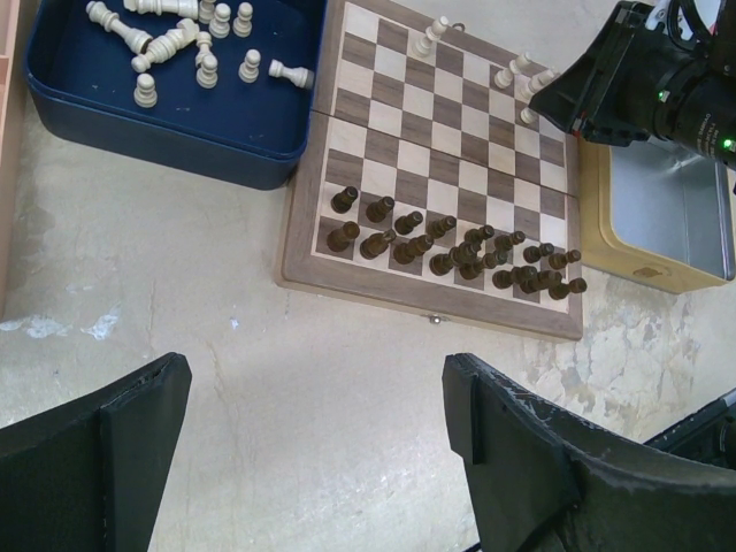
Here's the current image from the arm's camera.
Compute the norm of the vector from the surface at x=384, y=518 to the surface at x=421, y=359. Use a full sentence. The direct distance between the surface at x=384, y=518 and the surface at x=421, y=359 works out to 127 millimetres.
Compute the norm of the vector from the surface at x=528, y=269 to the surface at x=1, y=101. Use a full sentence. The direct distance between the surface at x=528, y=269 and the surface at x=1, y=101 works out to 417 millimetres.
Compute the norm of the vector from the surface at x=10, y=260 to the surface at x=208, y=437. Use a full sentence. The direct distance between the surface at x=10, y=260 and the surface at x=208, y=437 works out to 175 millimetres.
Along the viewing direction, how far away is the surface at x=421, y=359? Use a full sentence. The estimated depth of the surface at x=421, y=359 from the camera is 419 millimetres.
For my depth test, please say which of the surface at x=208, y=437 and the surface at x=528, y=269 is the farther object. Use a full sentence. Of the surface at x=208, y=437 and the surface at x=528, y=269, the one farther from the camera is the surface at x=528, y=269.
